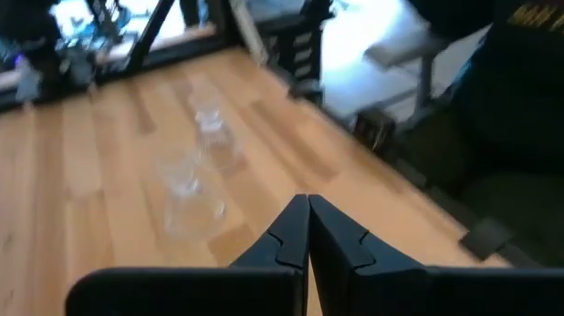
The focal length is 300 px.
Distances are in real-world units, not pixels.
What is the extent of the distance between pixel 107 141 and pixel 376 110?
0.400 metres

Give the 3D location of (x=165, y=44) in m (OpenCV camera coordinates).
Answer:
(-0.267, -0.261, 0.674)

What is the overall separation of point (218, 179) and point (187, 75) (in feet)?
1.035

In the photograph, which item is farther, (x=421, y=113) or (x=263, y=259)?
(x=421, y=113)

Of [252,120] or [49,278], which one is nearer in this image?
[49,278]

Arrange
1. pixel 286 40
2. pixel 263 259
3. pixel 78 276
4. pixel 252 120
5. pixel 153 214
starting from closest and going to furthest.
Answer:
pixel 263 259 → pixel 78 276 → pixel 153 214 → pixel 252 120 → pixel 286 40

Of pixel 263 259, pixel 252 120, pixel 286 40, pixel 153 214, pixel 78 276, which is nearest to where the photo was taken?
pixel 263 259

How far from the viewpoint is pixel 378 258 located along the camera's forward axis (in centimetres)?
6.1

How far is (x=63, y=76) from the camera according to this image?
56.0cm

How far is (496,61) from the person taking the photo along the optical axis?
570 millimetres

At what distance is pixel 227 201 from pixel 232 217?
24 millimetres

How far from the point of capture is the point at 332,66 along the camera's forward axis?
2369 mm

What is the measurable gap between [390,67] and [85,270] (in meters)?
0.708

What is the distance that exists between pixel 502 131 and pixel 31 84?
0.908 m

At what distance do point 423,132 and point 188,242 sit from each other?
59.0 centimetres

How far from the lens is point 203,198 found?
14.18 inches

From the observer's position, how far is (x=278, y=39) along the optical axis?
72.1cm

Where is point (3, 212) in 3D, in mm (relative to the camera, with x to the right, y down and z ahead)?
(-345, 68, 362)

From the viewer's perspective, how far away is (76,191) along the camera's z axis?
0.381 meters

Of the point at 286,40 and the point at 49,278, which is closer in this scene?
the point at 49,278

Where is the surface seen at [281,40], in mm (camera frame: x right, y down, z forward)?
(-1, -289, 726)

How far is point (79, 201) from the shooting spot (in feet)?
1.208

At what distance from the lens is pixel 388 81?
2.149 meters
